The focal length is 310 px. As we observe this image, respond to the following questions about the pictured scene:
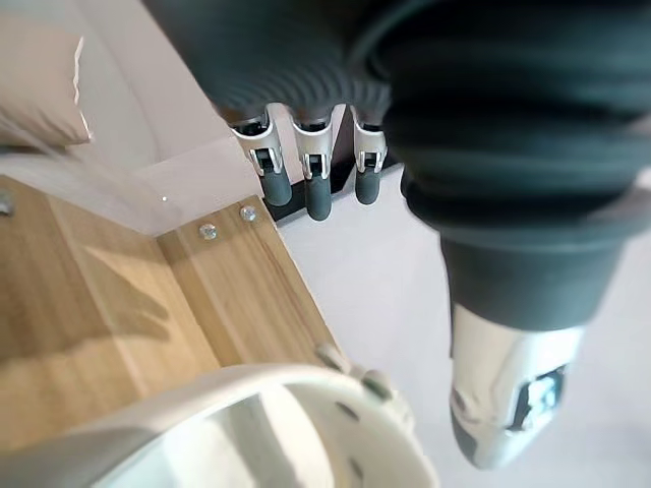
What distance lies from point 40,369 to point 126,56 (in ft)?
0.661

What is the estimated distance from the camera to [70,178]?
18.0cm

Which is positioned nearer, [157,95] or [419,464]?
[419,464]

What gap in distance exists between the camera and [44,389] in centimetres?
6.5

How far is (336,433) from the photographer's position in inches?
4.48

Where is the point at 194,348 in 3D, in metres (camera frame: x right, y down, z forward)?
(-0.065, 0.045, 0.142)

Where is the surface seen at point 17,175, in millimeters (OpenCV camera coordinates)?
(-185, -44, 176)

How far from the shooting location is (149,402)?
6.1 centimetres

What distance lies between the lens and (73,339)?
3.17 inches

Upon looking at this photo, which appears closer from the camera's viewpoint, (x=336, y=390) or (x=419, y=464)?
(x=336, y=390)

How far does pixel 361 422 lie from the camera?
10.9 centimetres

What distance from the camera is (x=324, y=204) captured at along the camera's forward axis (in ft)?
0.563

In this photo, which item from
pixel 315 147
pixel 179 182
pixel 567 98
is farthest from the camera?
pixel 179 182

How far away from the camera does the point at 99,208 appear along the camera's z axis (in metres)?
0.175

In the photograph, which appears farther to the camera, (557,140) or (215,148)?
(215,148)

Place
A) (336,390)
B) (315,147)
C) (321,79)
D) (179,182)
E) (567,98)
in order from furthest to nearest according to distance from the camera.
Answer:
(179,182), (315,147), (336,390), (321,79), (567,98)

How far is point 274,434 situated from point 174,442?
3.8 centimetres

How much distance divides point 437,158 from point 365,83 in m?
0.021

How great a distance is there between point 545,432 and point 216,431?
10.68 inches

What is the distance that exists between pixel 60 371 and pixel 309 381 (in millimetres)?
63

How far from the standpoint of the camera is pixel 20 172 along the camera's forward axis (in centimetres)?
17.6

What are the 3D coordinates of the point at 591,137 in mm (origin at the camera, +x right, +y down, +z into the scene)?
(35, -15, 42)

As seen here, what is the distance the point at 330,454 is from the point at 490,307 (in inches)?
3.75
